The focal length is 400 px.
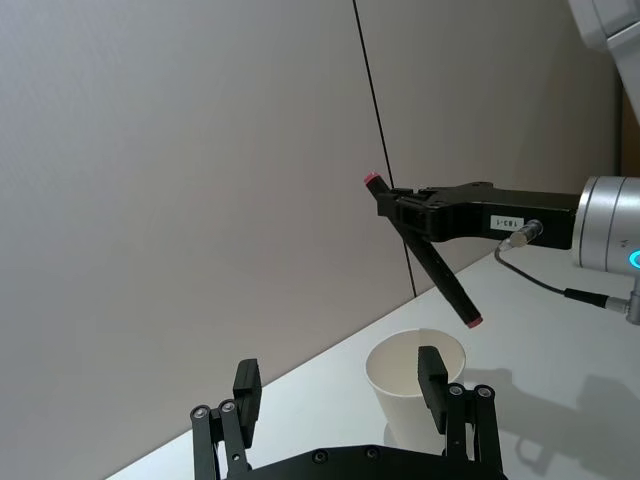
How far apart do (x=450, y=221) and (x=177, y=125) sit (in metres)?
0.307

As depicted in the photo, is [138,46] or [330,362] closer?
[138,46]

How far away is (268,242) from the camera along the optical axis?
49.8 centimetres

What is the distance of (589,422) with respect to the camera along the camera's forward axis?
37.0cm

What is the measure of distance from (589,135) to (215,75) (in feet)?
2.409

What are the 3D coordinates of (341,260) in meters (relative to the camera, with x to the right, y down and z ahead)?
(0.028, 0.037, 0.556)

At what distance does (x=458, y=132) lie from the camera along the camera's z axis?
611 millimetres

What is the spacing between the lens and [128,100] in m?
0.394

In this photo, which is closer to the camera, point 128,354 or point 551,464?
point 551,464

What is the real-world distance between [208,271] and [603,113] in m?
0.816

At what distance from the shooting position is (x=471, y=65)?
0.596 meters

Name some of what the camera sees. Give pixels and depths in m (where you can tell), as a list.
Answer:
- pen (433, 257): 0.305 m
- cup (410, 395)

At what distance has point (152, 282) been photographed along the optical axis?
439mm

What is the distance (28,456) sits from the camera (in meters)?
0.409

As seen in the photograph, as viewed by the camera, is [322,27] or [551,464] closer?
[551,464]

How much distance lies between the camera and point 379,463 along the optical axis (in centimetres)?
12.1

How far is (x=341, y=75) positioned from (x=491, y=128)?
0.292m

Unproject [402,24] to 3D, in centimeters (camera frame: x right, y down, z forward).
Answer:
(10.9, -28.2, 52.6)
